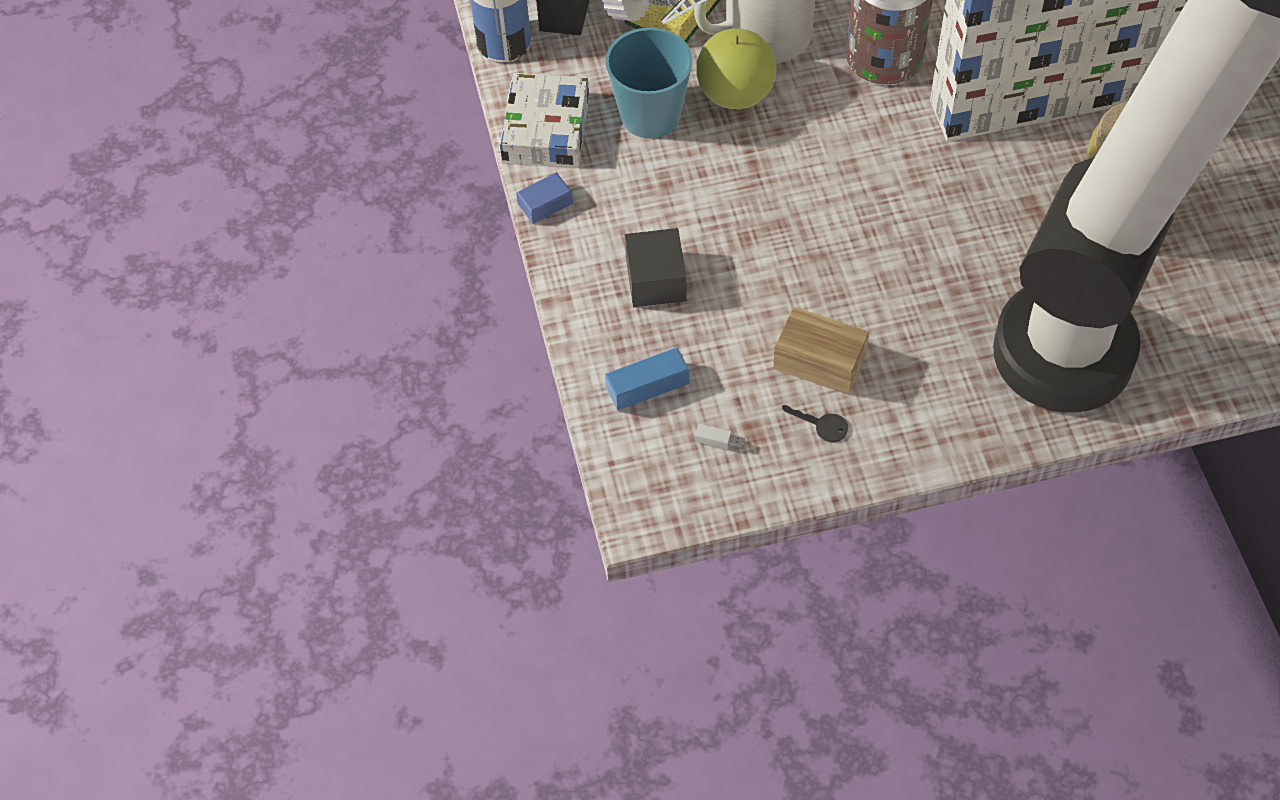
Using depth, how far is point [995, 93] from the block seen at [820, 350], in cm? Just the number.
31
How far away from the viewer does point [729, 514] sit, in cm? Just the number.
156
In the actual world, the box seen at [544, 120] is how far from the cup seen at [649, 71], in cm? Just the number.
11
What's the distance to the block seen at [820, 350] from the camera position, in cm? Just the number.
160
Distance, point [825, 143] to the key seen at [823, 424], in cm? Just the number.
31
